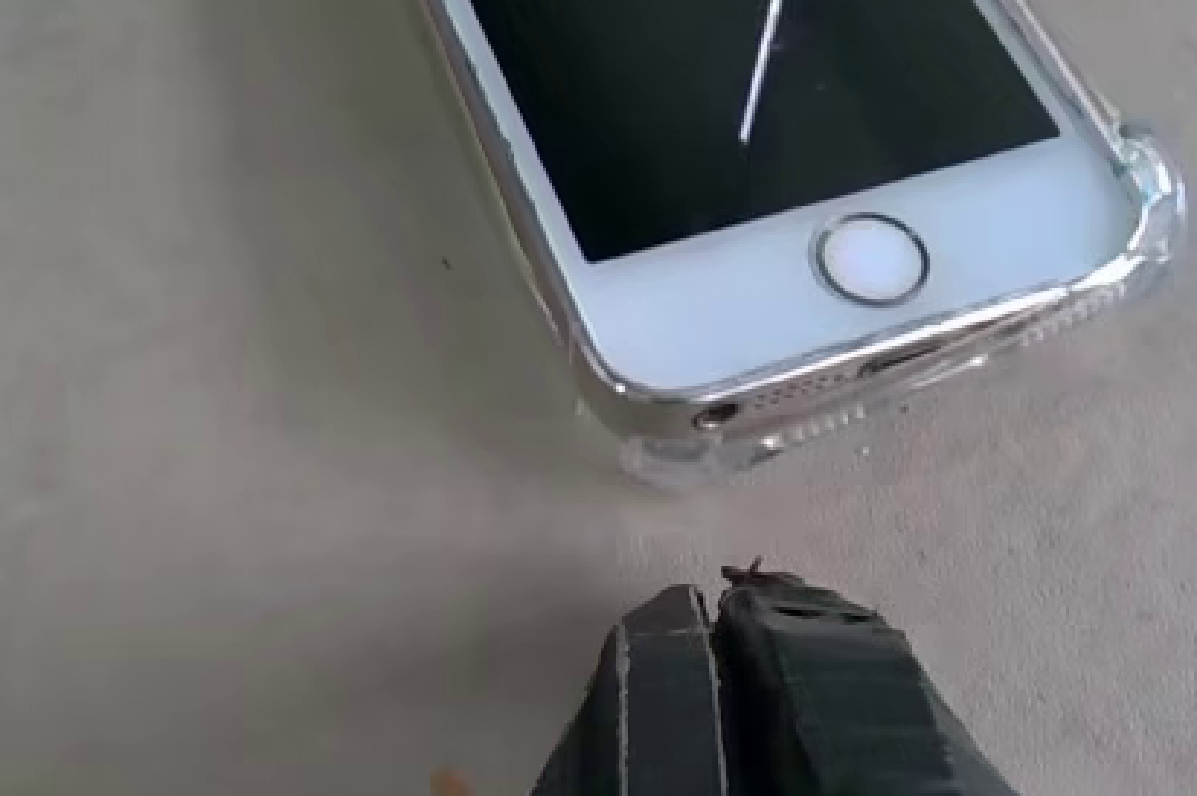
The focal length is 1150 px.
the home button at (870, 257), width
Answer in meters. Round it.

0.01m

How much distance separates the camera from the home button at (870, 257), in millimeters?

108mm

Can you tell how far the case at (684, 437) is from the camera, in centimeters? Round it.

11cm

